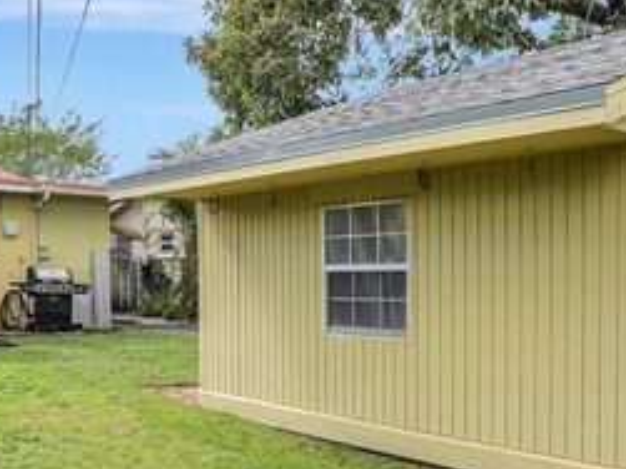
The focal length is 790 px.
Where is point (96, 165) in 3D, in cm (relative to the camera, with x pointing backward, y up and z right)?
(-3057, 265, -849)

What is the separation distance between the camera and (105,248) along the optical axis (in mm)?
16690

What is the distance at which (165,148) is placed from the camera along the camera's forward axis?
23.8 m

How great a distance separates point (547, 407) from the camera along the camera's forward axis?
16.7 ft

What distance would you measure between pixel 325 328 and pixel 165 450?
66.0 inches

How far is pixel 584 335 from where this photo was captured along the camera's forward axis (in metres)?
4.94

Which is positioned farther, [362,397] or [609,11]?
[609,11]

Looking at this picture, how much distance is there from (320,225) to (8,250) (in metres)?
10.7

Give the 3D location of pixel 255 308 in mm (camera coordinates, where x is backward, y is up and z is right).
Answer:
(-7363, -690, -546)

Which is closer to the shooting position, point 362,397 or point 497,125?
point 497,125

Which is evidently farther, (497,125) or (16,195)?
(16,195)

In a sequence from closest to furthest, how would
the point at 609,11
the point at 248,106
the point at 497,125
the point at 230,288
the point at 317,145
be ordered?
1. the point at 497,125
2. the point at 317,145
3. the point at 230,288
4. the point at 609,11
5. the point at 248,106

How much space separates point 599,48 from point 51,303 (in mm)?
11480

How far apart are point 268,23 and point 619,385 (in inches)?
423

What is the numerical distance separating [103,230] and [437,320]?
12.3 metres

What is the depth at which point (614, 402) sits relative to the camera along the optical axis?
4775mm

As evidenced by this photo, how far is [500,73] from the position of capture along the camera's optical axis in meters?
6.55

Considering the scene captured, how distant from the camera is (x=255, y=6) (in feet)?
47.4

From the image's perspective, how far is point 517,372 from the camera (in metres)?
5.27

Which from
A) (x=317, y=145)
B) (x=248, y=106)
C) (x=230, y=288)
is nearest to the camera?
(x=317, y=145)

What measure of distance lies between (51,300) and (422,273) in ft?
34.7

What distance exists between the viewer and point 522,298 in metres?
5.26

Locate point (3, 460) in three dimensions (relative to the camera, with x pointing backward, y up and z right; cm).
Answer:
(-512, -149, -205)
